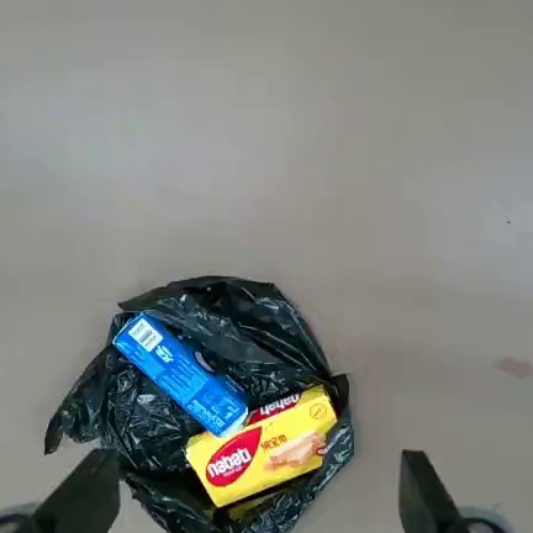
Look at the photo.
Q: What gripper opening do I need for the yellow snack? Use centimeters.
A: 10.4
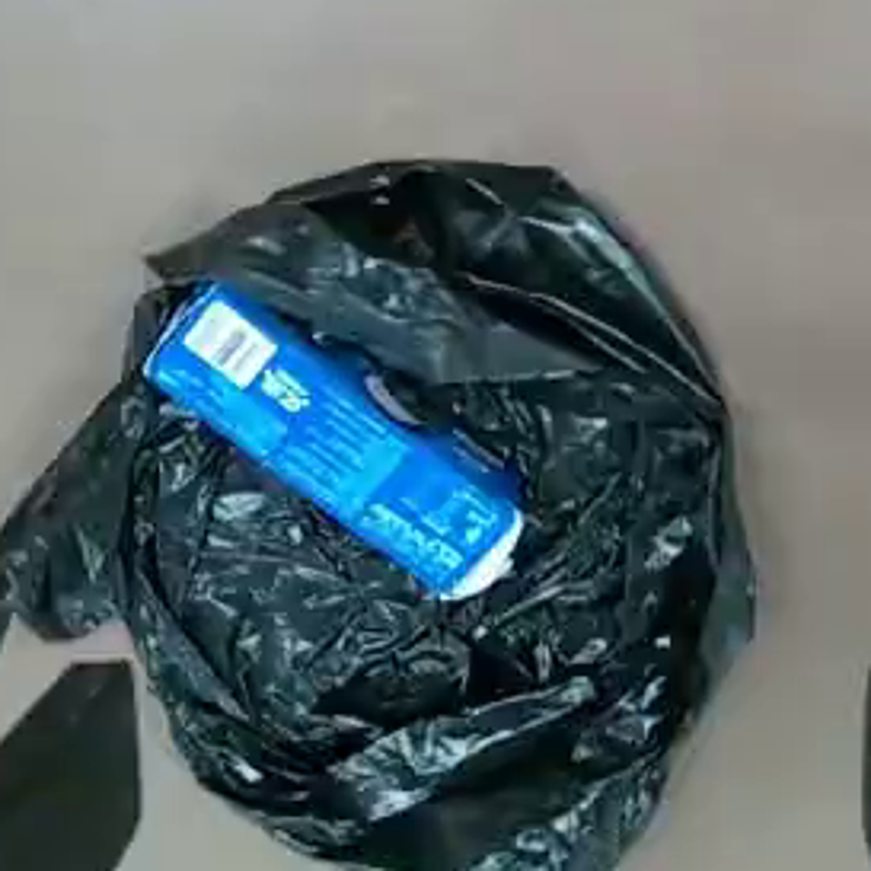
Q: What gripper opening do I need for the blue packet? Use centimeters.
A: 5.6
